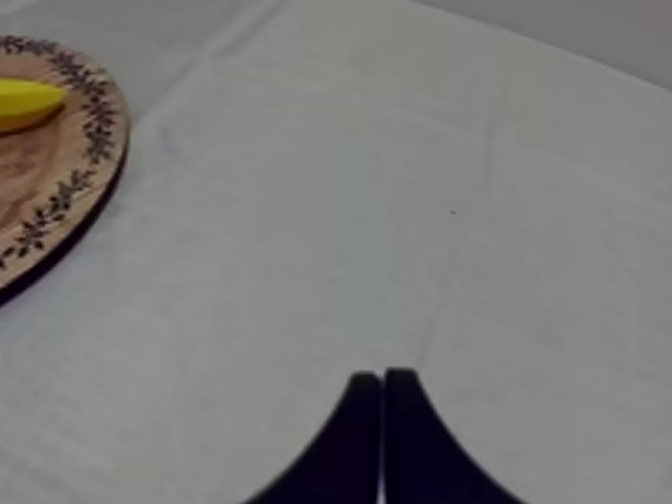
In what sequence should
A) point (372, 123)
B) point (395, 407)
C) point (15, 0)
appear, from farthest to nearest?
1. point (15, 0)
2. point (372, 123)
3. point (395, 407)

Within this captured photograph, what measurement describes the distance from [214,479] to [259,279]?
11.6 cm

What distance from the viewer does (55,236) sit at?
0.324 metres

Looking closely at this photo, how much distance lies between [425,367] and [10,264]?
220 mm

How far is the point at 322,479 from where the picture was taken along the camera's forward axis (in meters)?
0.075

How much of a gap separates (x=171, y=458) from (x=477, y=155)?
29.1 centimetres

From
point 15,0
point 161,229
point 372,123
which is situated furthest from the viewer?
point 15,0

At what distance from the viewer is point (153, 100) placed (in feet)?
1.415

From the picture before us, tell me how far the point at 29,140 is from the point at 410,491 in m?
0.383

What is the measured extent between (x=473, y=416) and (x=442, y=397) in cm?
1.8

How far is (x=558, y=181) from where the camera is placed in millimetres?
435

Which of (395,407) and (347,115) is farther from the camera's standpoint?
(347,115)

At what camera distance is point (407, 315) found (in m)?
0.336

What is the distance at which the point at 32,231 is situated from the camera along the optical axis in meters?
0.324

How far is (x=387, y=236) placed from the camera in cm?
37.5

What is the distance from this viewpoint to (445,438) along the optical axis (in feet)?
0.281

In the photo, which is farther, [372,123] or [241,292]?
[372,123]

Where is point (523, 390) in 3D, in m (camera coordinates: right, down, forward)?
(0.094, 0.071, 0.313)

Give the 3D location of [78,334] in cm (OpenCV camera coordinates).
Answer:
(-12.6, 4.0, 29.7)

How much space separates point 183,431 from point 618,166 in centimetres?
37.1

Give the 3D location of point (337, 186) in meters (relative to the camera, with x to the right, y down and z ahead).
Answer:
(0.001, -0.040, 0.399)

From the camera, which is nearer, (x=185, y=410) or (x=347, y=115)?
(x=185, y=410)

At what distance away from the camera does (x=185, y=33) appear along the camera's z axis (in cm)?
49.9
